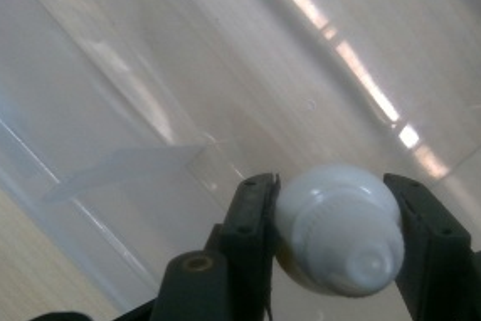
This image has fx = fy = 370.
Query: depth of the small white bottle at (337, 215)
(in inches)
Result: 2.9
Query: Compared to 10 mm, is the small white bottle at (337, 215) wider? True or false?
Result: true
